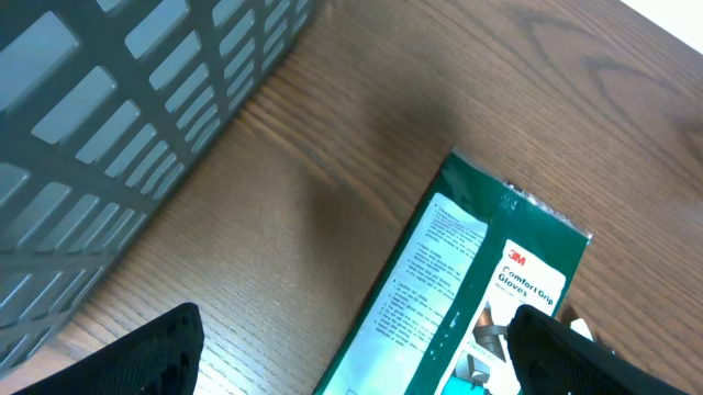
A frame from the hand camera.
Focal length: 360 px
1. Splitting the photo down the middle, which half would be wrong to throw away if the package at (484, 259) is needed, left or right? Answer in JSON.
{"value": "right"}
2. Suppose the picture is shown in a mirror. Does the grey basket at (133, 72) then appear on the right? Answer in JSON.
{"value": "yes"}
